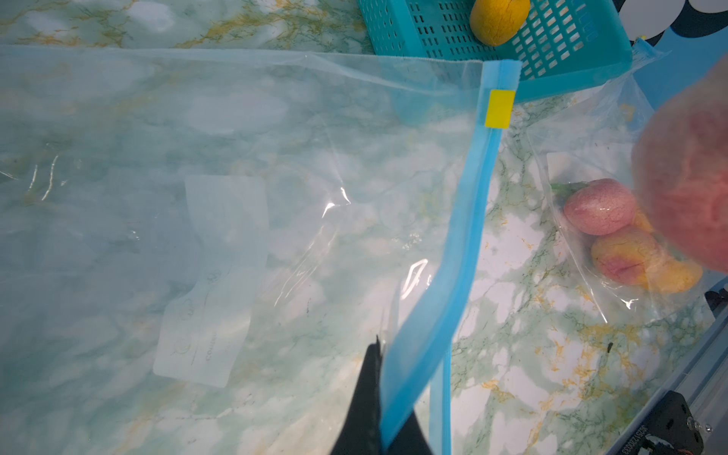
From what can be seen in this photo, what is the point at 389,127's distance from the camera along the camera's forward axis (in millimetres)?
281

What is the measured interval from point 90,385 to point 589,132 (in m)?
0.603

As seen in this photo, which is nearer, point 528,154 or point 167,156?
point 167,156

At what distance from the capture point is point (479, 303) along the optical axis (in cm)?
27.6

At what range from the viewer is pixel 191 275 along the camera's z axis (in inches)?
7.96

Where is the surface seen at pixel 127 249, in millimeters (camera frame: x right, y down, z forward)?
(-189, 25, 193)

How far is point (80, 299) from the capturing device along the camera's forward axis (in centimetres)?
18.0

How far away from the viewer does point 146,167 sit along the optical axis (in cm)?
20.6

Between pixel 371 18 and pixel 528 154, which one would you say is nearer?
pixel 371 18

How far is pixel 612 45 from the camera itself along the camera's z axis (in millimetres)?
268

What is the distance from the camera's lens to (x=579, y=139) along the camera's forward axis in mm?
376

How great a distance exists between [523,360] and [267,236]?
295 millimetres

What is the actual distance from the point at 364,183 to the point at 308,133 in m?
0.072

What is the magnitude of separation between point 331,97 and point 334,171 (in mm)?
76

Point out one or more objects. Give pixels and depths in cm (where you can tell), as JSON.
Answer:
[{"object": "zip-top bag", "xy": [236, 177], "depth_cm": 22.5}, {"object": "blue zipper strip", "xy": [465, 236]}, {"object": "yellow slider", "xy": [499, 109], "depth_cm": 10.5}]

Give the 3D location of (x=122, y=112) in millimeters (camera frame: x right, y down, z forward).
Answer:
(-208, -77, 208)

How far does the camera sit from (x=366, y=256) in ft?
0.812

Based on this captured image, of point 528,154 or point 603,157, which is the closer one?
point 528,154
